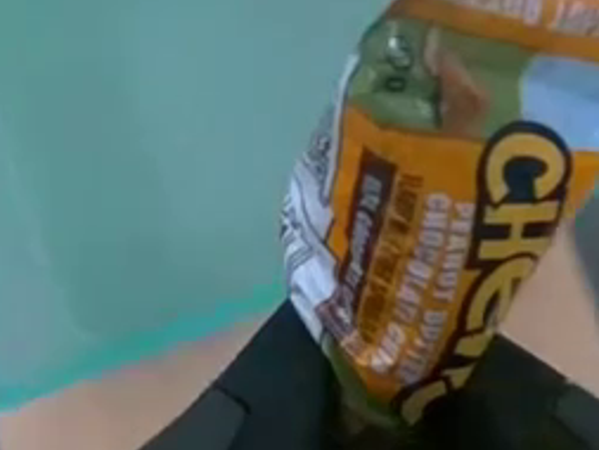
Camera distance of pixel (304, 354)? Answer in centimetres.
8.2 cm.

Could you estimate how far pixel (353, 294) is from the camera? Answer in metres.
0.078 m.

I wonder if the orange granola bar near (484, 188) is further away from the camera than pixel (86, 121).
No.

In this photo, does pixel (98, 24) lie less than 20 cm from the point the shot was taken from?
No.

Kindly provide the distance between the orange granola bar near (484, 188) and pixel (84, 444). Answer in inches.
11.0 in.

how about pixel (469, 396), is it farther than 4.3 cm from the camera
Yes.

